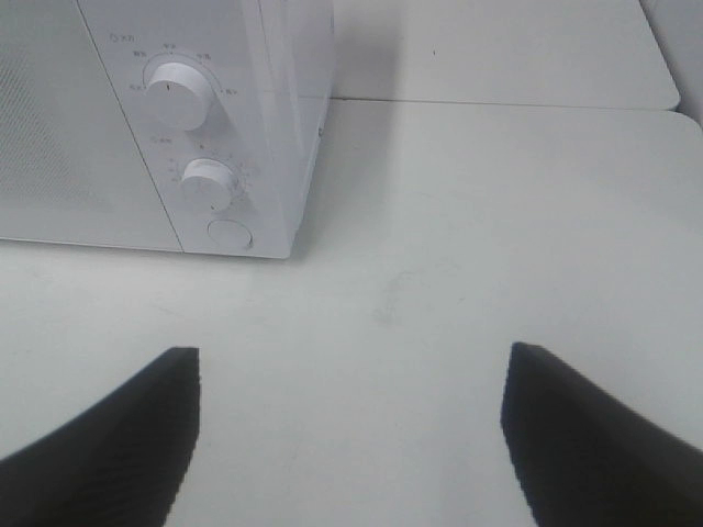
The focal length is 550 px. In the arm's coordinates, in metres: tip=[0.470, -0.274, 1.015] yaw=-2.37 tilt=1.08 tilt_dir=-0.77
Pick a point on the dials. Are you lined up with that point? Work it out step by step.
Dials: pixel (180, 94)
Spot straight below the gripper: below the picture
Gap right in the picture ≈ -0.097 m
Gap up in the picture ≈ 0.214 m
Picture right, in the arm's axes = (cos(yaw), sin(yaw)) = (cos(-2.37), sin(-2.37)) = (-0.717, -0.697)
Picture up, in the arm's axes = (-sin(yaw), cos(yaw)) = (0.697, -0.717)
Move = gap right × picture right + gap up × picture up = -0.097 × (-0.717, -0.697) + 0.214 × (0.697, -0.717) = (0.219, -0.086) m
New position = tip + move = (0.470, -0.274) + (0.219, -0.086) = (0.689, -0.360) m
Length of the move = √(0.219² + (-0.086)²) = 0.235 m
Lined up (within 0.02 m)? 0.235 ≥ 0.02, so no
